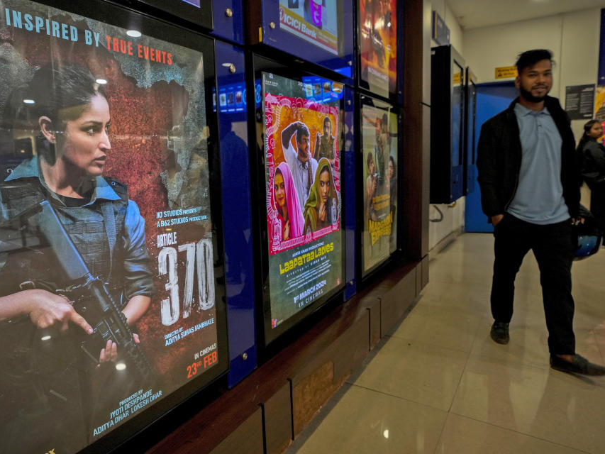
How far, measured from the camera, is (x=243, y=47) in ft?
4.32

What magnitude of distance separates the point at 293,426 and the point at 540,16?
662 cm

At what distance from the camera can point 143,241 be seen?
986mm

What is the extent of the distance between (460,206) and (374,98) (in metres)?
4.40

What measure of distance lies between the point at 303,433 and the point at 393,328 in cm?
118

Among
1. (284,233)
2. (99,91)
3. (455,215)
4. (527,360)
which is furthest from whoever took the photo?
(455,215)

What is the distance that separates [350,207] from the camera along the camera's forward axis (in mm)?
2158

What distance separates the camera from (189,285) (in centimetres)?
112

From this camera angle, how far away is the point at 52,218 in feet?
2.59

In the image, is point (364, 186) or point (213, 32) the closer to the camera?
point (213, 32)

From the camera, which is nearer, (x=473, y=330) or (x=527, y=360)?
(x=527, y=360)

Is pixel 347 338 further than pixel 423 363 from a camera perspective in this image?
No

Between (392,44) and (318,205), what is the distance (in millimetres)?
1562

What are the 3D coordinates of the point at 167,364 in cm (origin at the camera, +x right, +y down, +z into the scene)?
(-36, 36, 106)

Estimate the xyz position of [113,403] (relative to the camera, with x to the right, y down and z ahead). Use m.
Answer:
(-0.43, 0.41, 0.92)

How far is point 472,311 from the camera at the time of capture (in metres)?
2.88

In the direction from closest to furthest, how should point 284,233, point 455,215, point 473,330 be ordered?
point 284,233 → point 473,330 → point 455,215

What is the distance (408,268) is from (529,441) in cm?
142

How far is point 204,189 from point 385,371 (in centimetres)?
143

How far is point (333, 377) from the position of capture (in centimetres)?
171

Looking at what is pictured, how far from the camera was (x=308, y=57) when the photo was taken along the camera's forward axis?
5.33 ft

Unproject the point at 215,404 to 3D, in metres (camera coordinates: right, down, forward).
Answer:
(-0.26, 0.54, 1.21)

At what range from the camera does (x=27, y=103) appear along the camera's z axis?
74cm
